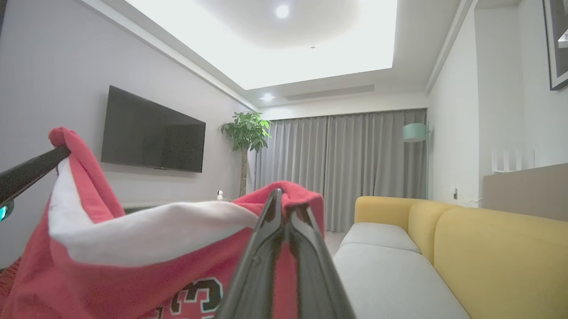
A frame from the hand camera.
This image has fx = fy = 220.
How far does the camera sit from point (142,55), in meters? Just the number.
2.34
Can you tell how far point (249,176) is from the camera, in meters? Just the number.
4.24
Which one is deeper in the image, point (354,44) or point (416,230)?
point (354,44)
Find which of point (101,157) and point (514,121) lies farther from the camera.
point (101,157)
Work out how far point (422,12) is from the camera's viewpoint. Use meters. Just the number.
1.97
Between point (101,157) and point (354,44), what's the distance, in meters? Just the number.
2.89
